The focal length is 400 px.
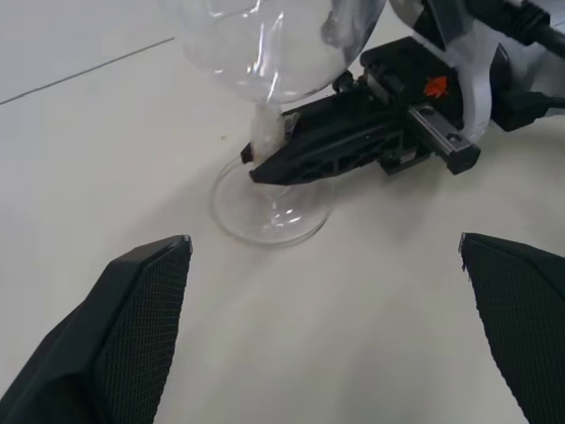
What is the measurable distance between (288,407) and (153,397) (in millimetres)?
87

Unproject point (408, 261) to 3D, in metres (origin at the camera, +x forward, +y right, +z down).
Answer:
(0.197, 0.063, 0.025)

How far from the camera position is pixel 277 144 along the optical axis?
0.18 metres

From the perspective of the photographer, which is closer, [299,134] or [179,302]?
[179,302]

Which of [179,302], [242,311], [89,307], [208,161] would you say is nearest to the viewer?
[89,307]

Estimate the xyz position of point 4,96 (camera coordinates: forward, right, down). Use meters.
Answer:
(0.274, -0.189, -0.079)

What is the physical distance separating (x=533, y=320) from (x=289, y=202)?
0.507ft

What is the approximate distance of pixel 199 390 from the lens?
150mm

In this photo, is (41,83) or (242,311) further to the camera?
(41,83)

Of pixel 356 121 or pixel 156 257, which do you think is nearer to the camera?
pixel 156 257

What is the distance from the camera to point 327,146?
17.9 cm

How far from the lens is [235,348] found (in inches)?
6.43

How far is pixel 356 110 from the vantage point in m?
0.19

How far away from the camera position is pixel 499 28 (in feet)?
0.47

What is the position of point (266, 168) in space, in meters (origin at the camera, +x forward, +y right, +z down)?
(0.184, -0.007, -0.020)

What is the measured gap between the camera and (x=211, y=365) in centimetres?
15.7

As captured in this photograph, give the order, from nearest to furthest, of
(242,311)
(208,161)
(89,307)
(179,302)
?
(89,307) → (179,302) → (242,311) → (208,161)

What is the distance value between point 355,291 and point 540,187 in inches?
5.60

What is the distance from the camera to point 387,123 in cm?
18.2

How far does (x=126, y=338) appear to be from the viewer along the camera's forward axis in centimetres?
6.7

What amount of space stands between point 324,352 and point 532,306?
10.4cm

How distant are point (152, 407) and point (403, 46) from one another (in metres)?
0.19

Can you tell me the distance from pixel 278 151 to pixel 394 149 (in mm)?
57
